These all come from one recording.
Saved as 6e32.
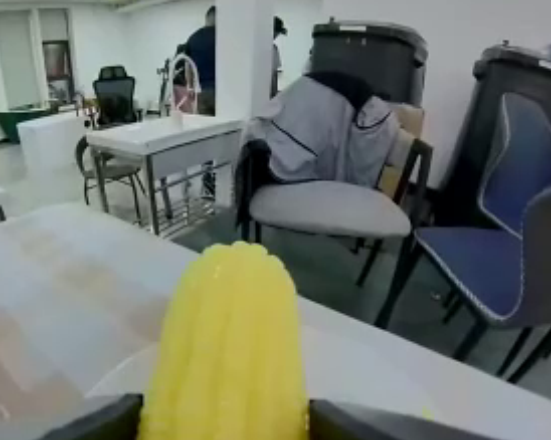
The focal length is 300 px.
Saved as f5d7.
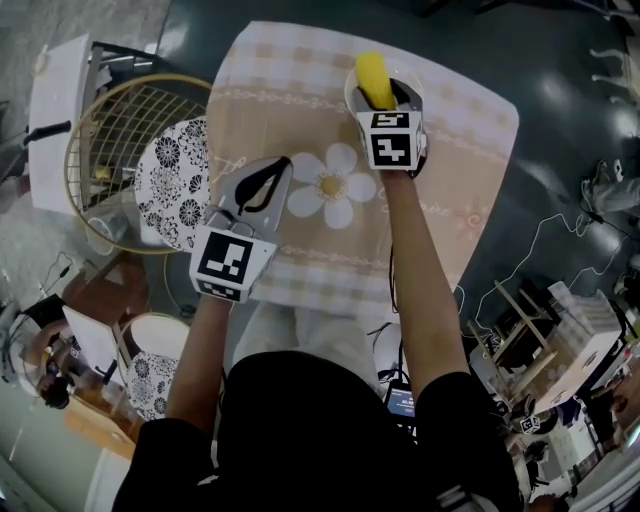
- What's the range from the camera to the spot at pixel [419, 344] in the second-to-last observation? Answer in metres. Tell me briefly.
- 1.0 m.
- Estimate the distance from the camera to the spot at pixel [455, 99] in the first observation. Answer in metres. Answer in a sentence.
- That's 1.8 m.
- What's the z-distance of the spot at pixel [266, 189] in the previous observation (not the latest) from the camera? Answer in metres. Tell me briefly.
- Roughly 0.9 m from the viewpoint.
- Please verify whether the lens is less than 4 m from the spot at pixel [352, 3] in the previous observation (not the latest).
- Yes
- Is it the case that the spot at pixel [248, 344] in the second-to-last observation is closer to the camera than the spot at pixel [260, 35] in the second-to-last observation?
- Yes
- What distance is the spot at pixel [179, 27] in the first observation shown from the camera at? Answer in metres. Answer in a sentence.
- The depth is 4.6 m.
